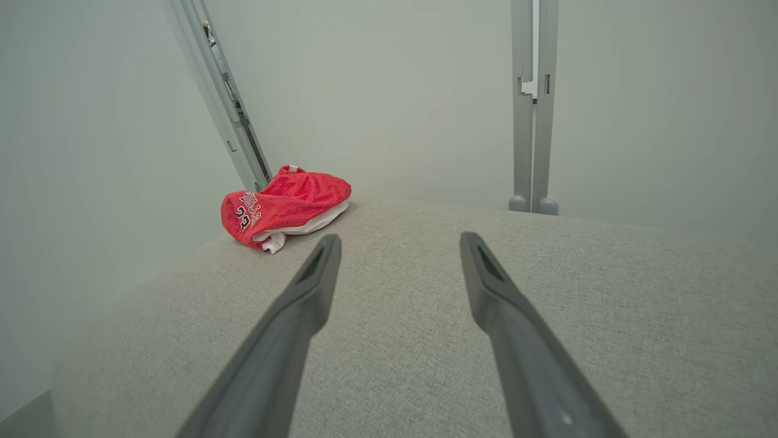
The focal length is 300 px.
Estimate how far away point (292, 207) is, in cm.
44.2
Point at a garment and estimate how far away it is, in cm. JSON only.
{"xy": [282, 207], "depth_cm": 43.8}
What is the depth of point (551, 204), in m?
0.69
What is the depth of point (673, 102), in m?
0.49
